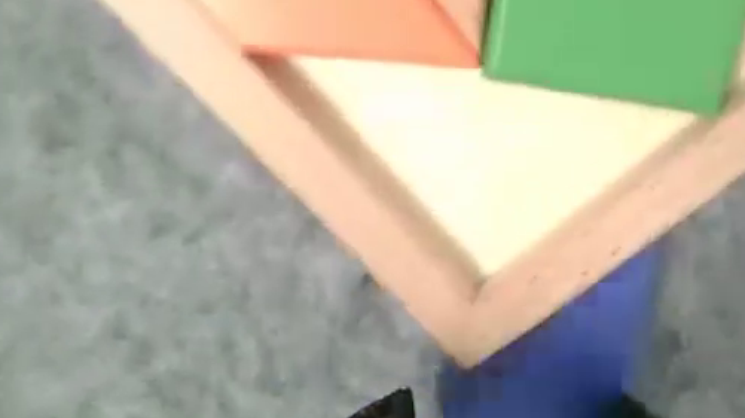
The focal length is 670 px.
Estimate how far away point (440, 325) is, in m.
0.118
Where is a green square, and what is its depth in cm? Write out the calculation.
Location: (619, 17)
Endpoints: (488, 1), (743, 33)
Apparent size = sqrt((743 - 488)^2 + (33 - 1)^2) = 257 px
True size: about 3.7 cm
Depth = focal length * true size / apparent size = 670 * 3.7 / 257 = 9.6 cm
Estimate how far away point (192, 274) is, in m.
0.125
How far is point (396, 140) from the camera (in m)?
0.111
